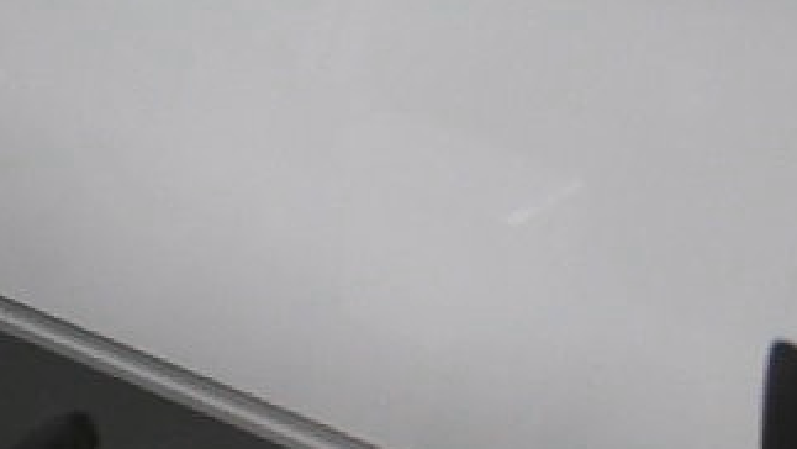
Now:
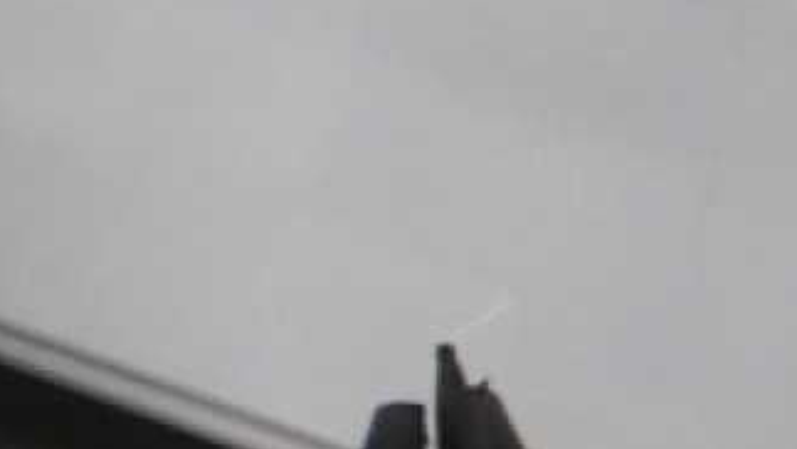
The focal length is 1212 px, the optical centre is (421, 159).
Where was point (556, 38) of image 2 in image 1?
[637, 74]
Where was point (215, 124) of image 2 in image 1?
[253, 140]
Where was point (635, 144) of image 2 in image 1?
[724, 192]
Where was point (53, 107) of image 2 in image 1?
[77, 111]
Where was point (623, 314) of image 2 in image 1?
[701, 363]
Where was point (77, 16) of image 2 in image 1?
[98, 18]
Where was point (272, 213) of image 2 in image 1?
[317, 234]
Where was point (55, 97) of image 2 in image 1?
[79, 101]
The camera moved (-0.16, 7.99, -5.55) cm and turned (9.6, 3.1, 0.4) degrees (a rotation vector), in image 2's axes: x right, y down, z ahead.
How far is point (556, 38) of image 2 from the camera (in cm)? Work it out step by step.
Match in image 1: (637, 74)
Lens distortion: small
With the camera's turn undone = (637, 74) rotated by (-9.6, -3.1, -0.4) degrees = (570, 276)
Parallax in y = 276 − 38 = 238 px
Pixels from centre = 276 − 159 = 117 px
Depth = (focal length × move down − pixels from centre × move ahead) ÷ parallax = (1212 × 7.99 − 117 × (-5.55)) ÷ 238 = (9683.88 − (-649.35)) ÷ 238 = 10333.23 ÷ 238 = 43.4 cm
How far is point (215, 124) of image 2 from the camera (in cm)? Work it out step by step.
Match in image 1: (253, 140)
Lens distortion: small
With the camera's turn undone = (253, 140) rotated by (-9.6, -3.1, -0.4) degrees = (184, 347)
Parallax in y = 347 − 124 = 223 px
Pixels from centre = 347 − 159 = 188 px
Depth = (focal length × move down − pixels from centre × move ahead) ÷ parallax = (1212 × 7.99 − 188 × (-5.55)) ÷ 223 = (9683.88 − (-1043.4)) ÷ 223 = 10727.28 ÷ 223 = 48.1 cm
